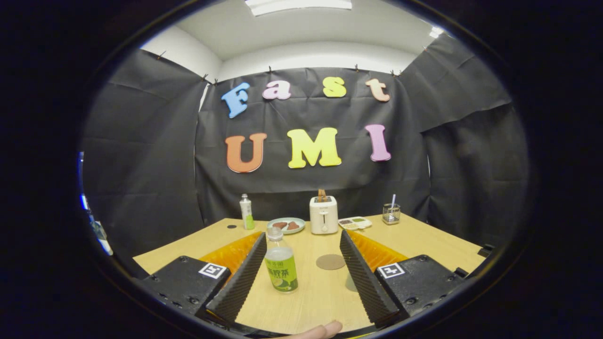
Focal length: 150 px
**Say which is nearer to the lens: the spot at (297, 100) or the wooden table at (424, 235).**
the wooden table at (424, 235)

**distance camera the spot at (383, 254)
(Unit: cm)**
about 9.0 cm

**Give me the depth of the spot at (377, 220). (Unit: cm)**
about 69.5 cm

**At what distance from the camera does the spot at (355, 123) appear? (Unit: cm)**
about 98.2 cm

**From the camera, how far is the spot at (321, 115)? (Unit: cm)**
about 99.2 cm

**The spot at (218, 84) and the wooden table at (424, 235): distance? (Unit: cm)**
about 190.0 cm

